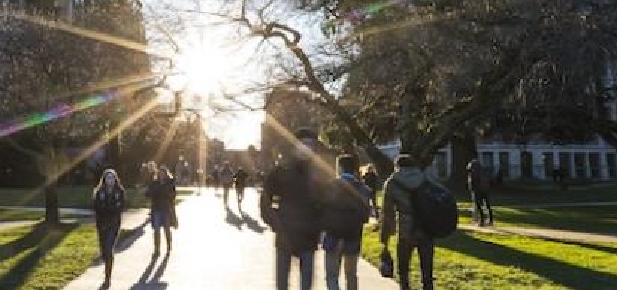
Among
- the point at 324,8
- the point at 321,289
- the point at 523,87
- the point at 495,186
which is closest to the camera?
the point at 321,289

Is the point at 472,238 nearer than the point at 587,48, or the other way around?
the point at 587,48

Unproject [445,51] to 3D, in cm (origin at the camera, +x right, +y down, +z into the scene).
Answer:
(288, -202, 1507)

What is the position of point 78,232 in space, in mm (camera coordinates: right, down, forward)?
(-5820, 2213, 16925)

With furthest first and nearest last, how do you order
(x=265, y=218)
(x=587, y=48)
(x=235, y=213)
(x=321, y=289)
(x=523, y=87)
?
(x=235, y=213) > (x=523, y=87) > (x=587, y=48) > (x=321, y=289) > (x=265, y=218)

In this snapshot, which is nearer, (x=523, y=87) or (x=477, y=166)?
(x=523, y=87)

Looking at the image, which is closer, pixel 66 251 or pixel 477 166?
pixel 66 251

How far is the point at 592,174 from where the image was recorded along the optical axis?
245 feet

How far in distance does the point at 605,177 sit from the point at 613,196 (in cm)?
3630

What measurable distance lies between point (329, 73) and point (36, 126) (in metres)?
8.22

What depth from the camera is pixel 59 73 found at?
18.2 meters

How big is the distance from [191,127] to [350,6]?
809 inches

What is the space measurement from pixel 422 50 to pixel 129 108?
10355 millimetres

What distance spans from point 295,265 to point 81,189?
1365 inches

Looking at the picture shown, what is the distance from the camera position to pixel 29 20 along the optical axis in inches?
729

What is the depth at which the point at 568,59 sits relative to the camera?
1212 cm

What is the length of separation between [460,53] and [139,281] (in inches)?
338

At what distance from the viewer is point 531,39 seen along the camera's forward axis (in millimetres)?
12591

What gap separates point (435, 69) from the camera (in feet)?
54.4

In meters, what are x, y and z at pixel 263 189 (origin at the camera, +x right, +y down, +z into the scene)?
(-0.40, 0.37, 5.91)

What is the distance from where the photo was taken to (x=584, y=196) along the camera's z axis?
39.8 m

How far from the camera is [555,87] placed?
15794mm

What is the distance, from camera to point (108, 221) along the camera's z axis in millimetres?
9598
